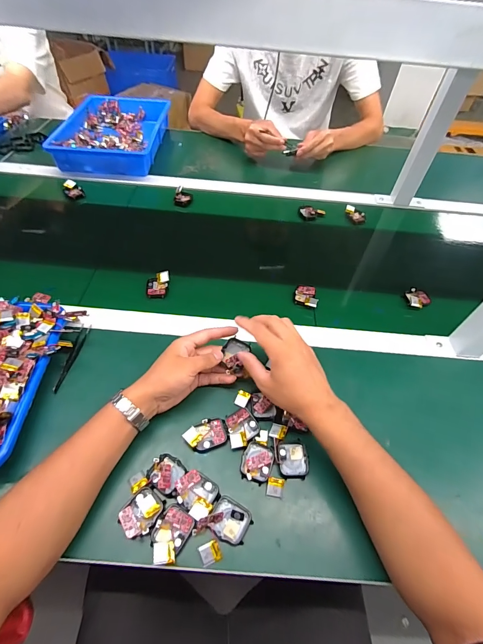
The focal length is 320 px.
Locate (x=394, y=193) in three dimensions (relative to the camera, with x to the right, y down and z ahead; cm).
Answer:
(36.6, -30.6, 76.6)

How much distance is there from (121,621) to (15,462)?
11.76 inches

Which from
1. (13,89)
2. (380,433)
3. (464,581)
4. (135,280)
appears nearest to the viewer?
(464,581)

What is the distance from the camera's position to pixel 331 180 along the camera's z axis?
42.35 inches

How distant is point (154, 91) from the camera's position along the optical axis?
2.07 m

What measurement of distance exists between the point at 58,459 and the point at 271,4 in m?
0.46

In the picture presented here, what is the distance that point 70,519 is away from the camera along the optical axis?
0.34m

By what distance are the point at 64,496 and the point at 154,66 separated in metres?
2.74

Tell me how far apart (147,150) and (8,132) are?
0.40 metres

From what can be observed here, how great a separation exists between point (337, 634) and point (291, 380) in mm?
439

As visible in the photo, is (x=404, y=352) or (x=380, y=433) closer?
(x=380, y=433)

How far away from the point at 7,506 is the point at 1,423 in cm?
12.7

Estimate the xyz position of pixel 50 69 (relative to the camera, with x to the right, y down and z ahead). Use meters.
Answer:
(-0.590, -0.779, 0.991)

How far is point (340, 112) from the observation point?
1.05 metres

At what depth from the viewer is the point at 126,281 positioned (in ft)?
1.92

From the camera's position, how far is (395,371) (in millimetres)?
494

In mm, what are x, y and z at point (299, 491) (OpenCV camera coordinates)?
(70, 207, 392)

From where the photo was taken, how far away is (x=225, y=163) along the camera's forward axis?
91.4 centimetres

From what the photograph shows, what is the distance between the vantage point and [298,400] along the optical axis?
367 mm

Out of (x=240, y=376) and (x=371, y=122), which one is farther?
(x=371, y=122)

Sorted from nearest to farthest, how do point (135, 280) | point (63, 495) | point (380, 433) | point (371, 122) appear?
point (63, 495)
point (380, 433)
point (135, 280)
point (371, 122)

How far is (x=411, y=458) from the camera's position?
0.42 meters

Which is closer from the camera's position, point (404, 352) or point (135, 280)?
point (404, 352)
